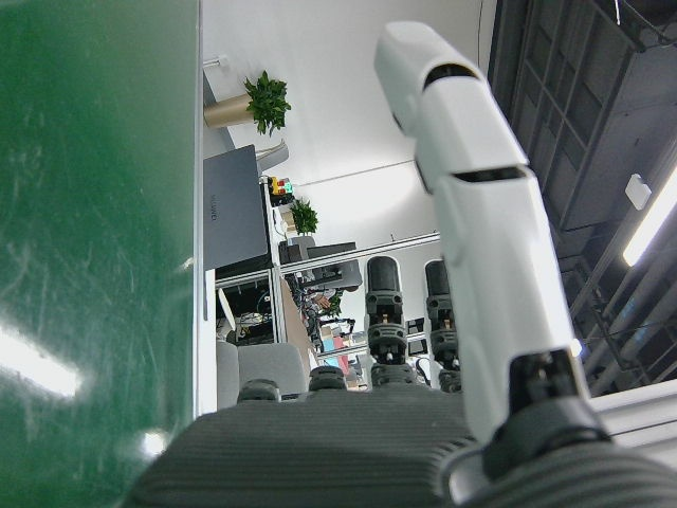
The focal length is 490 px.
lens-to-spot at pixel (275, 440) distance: 13.2 cm
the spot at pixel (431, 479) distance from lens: 11.7 cm
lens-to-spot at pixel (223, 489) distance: 12.0 cm
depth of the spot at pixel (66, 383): 19.3 cm
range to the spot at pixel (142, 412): 24.3 cm
